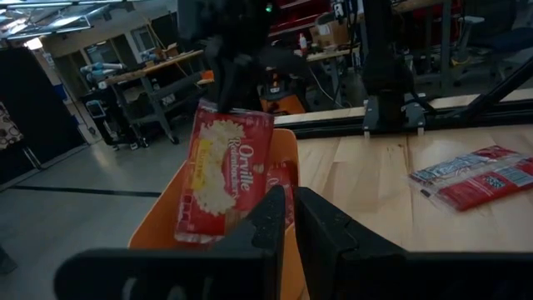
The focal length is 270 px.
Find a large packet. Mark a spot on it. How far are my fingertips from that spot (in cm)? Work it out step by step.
Where the fingertips would meet: at (293, 200), depth ≈ 11.0 cm
Large packet: at (226, 167), depth ≈ 32.9 cm
Forward = object depth - fingertip depth = 32.9 - 11.0 = 21.9 cm
Right of the fingertips ≈ -6.1 cm
Down from the fingertips ≈ -0.2 cm
Total distance = √(forward² + right² + down²) = √(21.9² + (-6.1)² + (-0.2)²) = 22.7 cm
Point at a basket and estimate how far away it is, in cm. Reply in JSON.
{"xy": [152, 237], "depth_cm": 31.0}
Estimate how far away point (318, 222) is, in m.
0.07
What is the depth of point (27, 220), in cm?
256.9
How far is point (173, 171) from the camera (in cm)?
269.7
